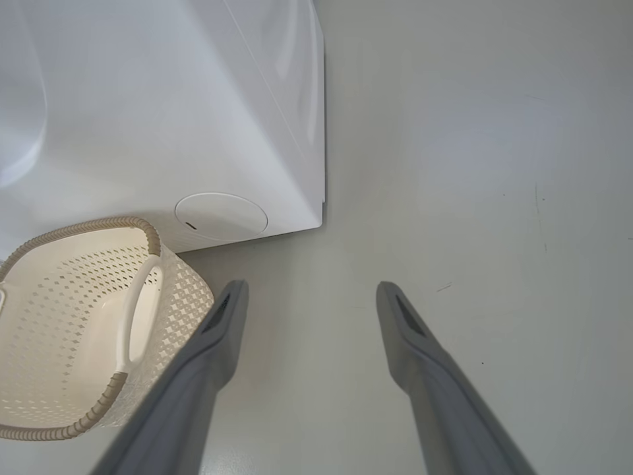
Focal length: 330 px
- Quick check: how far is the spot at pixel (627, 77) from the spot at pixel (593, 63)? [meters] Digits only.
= 0.04
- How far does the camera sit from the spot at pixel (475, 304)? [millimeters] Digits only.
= 318
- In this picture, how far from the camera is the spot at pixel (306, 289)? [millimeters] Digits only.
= 384
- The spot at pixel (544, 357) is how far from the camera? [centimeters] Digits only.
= 28
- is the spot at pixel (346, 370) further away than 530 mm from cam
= No.
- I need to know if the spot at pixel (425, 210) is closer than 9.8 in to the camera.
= No.
